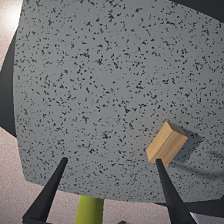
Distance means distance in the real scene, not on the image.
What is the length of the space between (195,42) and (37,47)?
225mm

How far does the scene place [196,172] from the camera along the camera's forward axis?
27.9 centimetres

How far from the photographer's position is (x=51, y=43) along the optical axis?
0.646ft

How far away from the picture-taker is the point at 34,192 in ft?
4.090

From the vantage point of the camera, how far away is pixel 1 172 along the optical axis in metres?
1.184

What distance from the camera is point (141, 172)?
0.908ft

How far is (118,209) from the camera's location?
1.276 metres

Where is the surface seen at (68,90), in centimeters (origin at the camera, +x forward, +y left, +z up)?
(22.2, 6.3, 3.1)

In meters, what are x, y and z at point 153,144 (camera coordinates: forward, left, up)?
(0.241, -0.065, -0.051)

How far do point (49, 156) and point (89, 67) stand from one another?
0.176 m

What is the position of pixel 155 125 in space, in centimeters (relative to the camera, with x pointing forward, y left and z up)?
(23.9, -6.7, -2.0)

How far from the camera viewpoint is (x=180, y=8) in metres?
0.171

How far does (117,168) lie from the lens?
0.274 meters

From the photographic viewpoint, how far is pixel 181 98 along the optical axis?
0.725 feet
